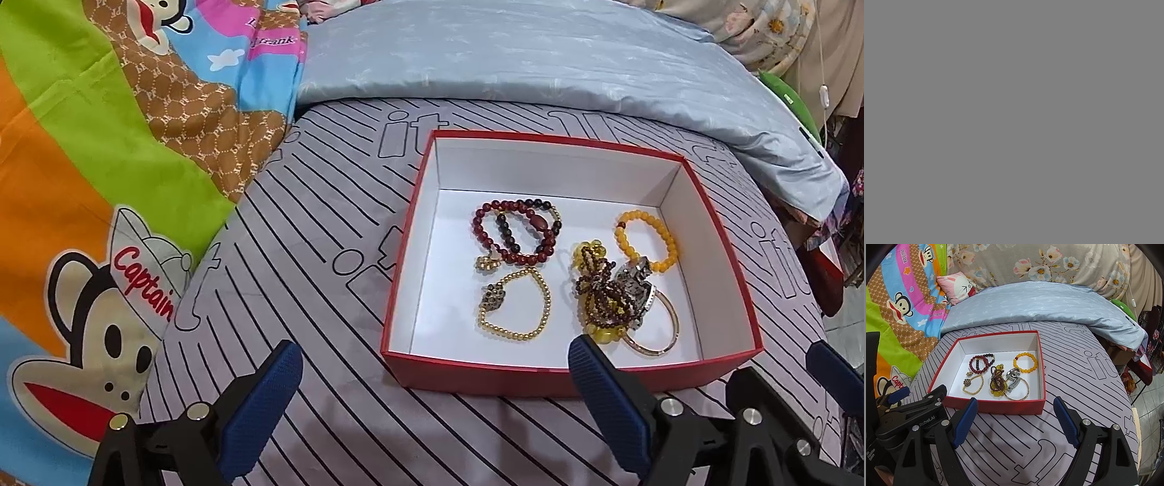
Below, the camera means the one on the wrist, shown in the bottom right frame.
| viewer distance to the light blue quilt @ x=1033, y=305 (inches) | 20 |
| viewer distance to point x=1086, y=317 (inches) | 16 |
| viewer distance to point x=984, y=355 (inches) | 13 |
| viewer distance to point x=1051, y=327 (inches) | 16 |
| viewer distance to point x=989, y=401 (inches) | 7 |
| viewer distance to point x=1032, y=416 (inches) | 8 |
